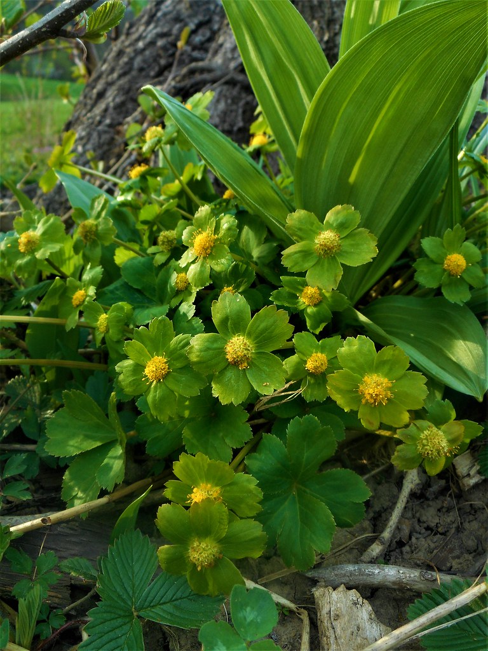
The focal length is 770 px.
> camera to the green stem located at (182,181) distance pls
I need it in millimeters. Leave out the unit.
358
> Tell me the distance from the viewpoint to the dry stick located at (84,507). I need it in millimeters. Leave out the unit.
295
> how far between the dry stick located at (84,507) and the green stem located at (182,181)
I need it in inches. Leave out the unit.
6.1
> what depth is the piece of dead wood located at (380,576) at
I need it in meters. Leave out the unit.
0.288
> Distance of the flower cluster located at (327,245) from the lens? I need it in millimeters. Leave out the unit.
290
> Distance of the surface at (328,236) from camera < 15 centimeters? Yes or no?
No
